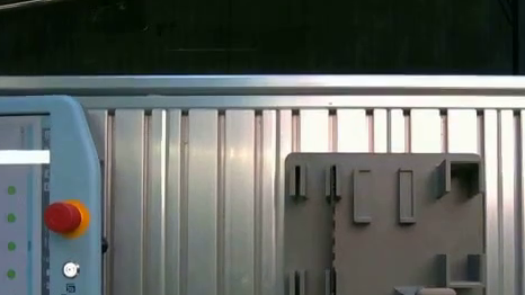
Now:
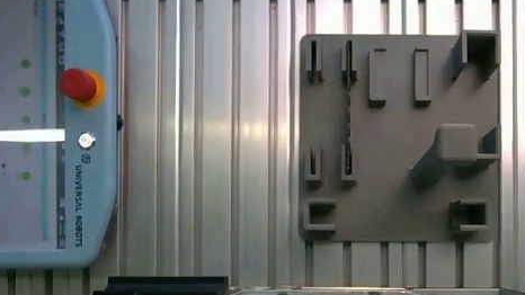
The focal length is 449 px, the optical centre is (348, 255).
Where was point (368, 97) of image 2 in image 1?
[353, 218]
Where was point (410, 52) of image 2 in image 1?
[395, 172]
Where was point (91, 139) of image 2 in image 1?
[76, 267]
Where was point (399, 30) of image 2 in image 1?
[384, 146]
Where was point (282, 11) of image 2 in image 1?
[267, 128]
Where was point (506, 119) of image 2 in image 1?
[491, 236]
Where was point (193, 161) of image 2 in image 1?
[178, 280]
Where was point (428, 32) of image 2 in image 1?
[413, 147]
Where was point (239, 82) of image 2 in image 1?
[224, 200]
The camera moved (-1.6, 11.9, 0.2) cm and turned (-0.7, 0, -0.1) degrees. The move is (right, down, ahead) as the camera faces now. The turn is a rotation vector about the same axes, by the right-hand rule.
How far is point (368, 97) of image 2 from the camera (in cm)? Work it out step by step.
Same point in image 1: (353, 218)
Lens distortion: small
Corrected for the turn = (353, 218) rotated by (0.7, 0, 0.1) degrees = (353, 212)
Disparity in y = 212 - 97 = 115 px
Pixels from centre = 212 - 255 = -43 px
Depth = (focal length * move down - pixels from centre * move ahead) / disparity = (449 * 11.9 - (-43) * 0.2) / 115 = (5343.1 - (-8.6)) / 115 = 5351.7 / 115 = 46.5 cm
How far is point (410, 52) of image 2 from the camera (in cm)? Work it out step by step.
Same point in image 1: (395, 172)
Lens distortion: small
Corrected for the turn = (395, 172) rotated by (0.7, 0, 0.1) degrees = (395, 166)
Disparity in y = 166 - 52 = 114 px
Pixels from centre = 166 - 255 = -89 px
Depth = (focal length * move down - pixels from centre * move ahead) / disparity = (449 * 11.9 - (-89) * 0.2) / 114 = (5343.1 - (-17.8)) / 114 = 5360.9 / 114 = 47.0 cm
